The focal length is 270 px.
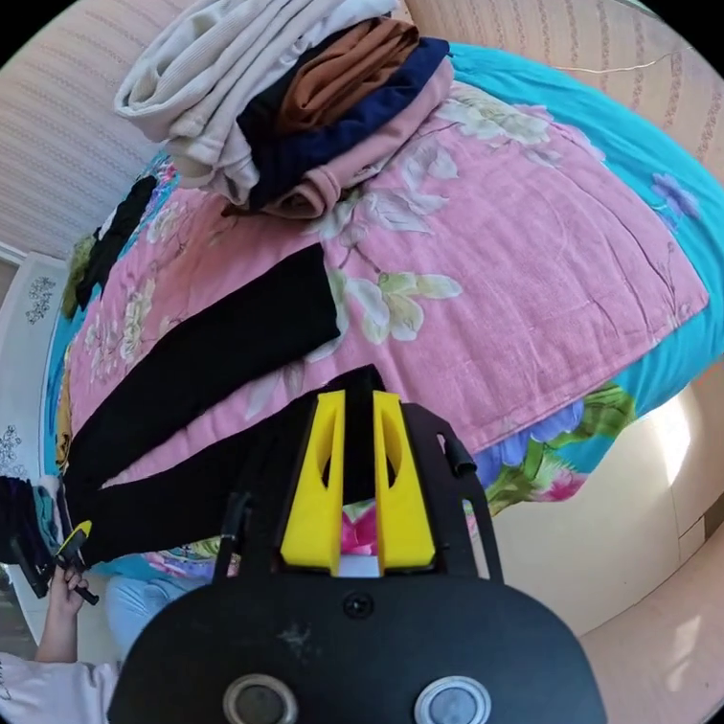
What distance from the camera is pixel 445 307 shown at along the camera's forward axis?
0.23 meters

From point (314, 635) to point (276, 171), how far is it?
1.082ft

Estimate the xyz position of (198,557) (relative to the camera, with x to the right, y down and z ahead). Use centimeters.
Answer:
(-25.7, 29.6, 30.1)

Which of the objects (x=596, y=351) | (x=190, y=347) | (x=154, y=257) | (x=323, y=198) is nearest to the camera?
(x=596, y=351)

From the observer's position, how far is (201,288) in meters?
0.37

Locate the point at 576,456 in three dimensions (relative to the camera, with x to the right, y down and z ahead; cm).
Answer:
(19.8, 7.9, 19.0)

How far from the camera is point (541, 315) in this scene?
19.3 cm

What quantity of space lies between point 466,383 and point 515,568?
31.21 inches

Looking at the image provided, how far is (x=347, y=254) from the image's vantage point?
282 mm

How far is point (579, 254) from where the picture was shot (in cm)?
19.3

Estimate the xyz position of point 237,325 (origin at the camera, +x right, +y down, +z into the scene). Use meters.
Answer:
(-0.142, -0.045, 0.293)

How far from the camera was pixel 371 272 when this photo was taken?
0.26m

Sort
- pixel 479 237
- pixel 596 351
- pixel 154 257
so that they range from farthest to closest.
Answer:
pixel 154 257, pixel 479 237, pixel 596 351

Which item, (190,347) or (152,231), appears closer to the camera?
(190,347)

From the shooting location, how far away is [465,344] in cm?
21.2

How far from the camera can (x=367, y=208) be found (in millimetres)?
291

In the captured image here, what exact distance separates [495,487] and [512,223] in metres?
0.25

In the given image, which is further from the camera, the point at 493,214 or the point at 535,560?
the point at 535,560

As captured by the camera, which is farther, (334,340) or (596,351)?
(334,340)

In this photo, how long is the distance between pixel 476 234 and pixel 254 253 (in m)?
0.28

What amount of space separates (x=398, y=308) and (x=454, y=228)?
10.7 cm

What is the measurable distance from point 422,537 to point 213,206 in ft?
1.99

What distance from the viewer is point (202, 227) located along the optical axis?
438mm
